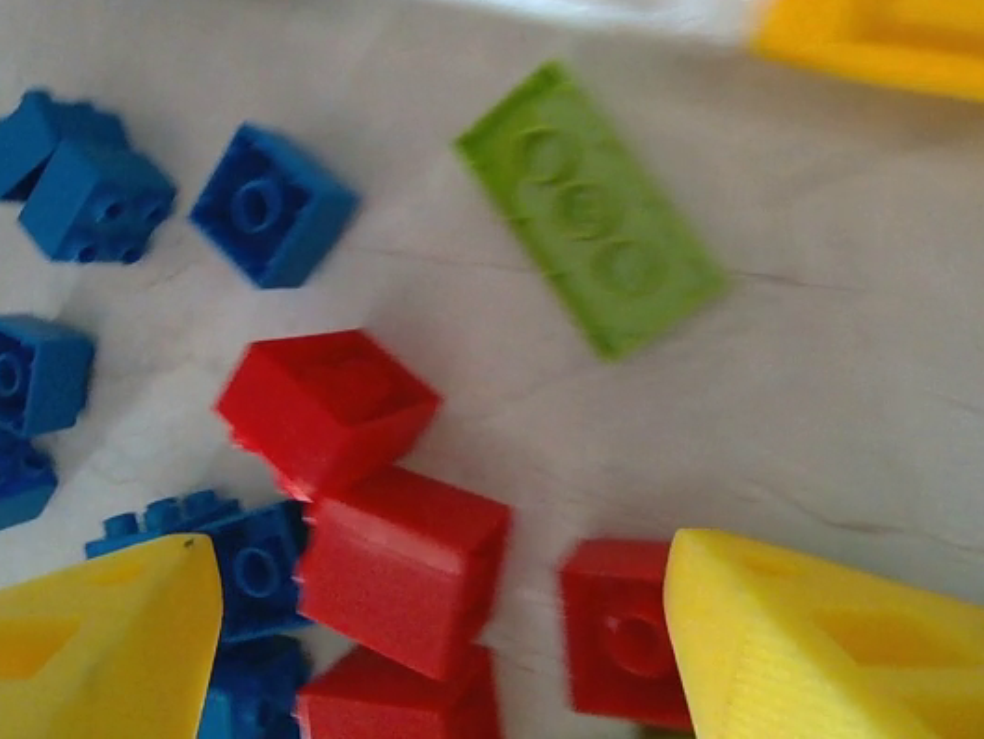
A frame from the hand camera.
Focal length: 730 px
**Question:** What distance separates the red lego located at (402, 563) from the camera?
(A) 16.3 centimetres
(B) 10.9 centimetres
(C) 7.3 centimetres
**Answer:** (A) 16.3 centimetres

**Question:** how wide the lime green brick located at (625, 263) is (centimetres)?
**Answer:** 3.1 centimetres

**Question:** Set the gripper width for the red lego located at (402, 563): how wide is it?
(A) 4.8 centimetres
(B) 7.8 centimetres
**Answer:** (A) 4.8 centimetres

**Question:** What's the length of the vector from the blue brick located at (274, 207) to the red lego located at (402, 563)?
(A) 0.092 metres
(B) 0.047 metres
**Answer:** (A) 0.092 metres

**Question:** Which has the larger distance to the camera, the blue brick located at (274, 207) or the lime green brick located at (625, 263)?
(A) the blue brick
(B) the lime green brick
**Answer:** (A) the blue brick

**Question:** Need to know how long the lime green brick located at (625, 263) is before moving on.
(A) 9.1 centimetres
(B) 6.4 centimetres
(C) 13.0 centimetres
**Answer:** (B) 6.4 centimetres

